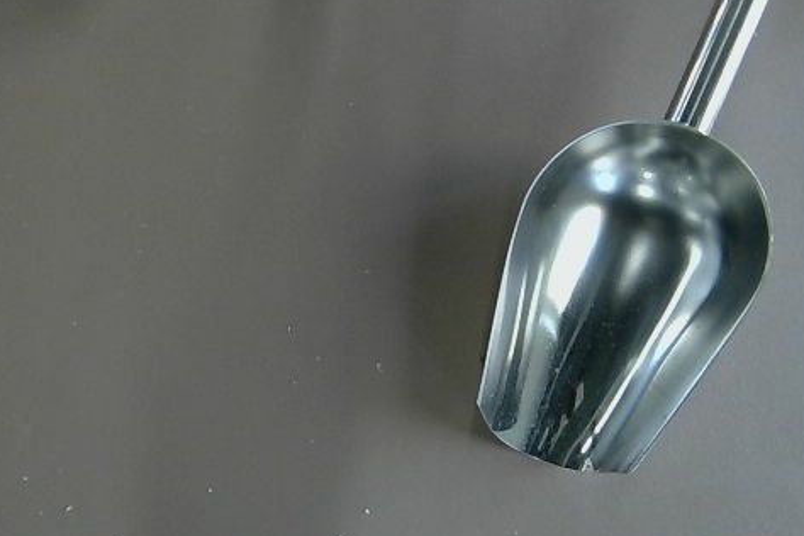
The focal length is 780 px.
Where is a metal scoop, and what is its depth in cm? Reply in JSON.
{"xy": [636, 255], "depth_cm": 32.2}
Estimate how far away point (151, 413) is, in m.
0.351
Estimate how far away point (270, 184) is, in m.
0.356
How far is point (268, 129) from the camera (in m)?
0.358
